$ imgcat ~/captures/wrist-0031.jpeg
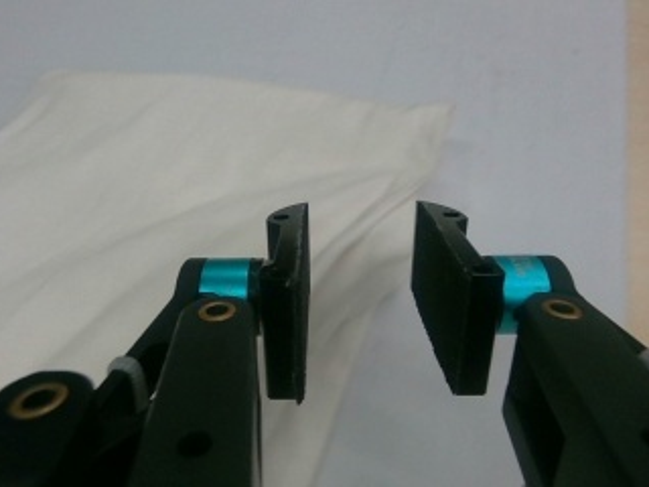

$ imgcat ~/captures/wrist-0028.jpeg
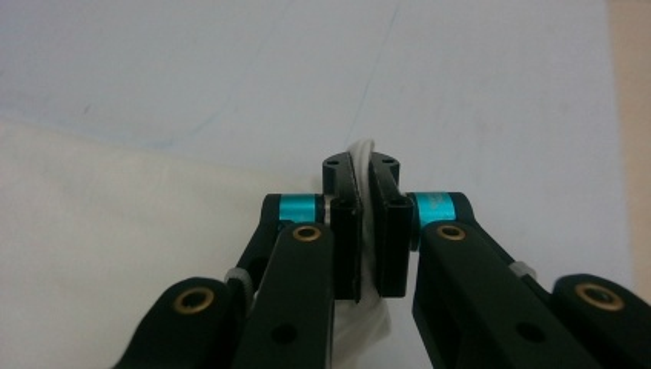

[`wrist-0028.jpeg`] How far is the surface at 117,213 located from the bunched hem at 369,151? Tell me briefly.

Around 5 inches, point to point.

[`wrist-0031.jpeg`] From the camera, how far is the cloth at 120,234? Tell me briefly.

The cloth at 120,234 sits about 8 inches away.

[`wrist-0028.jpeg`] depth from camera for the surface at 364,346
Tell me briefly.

It's 4 inches away.

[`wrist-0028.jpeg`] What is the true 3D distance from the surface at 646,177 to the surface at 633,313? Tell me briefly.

Looks like 6 inches.

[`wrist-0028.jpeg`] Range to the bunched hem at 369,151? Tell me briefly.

I'd estimate 5 inches.

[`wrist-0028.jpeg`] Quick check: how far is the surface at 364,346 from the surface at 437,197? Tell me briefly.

Looks like 2 inches.

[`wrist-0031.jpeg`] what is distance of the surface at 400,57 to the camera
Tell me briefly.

10 inches from the camera.

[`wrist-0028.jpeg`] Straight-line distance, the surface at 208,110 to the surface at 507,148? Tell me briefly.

It comes to 6 inches.

